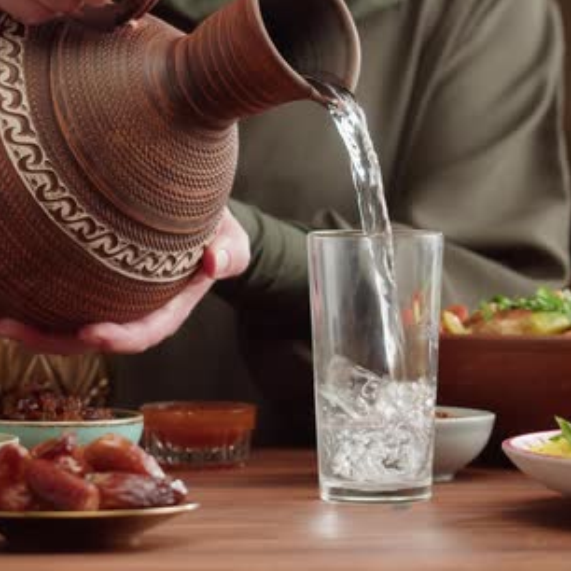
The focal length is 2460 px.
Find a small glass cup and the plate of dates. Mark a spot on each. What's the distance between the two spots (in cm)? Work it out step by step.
Small glass cup: pixel (376, 362), depth ≈ 138.2 cm
Plate of dates: pixel (73, 495), depth ≈ 123.9 cm
Offset in the image plane ≈ 17.4 cm
Depth offset = 138.2 - 123.9 = 14.3 cm
Distance = √(offset in the image plane² + depth offset²) = √(17.4² + 14.3²) = 22.5 cm
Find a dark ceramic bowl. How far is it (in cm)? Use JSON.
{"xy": [530, 377], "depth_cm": 160.1}
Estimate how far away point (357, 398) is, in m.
1.383
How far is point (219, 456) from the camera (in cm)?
161.0
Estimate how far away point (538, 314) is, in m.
1.641
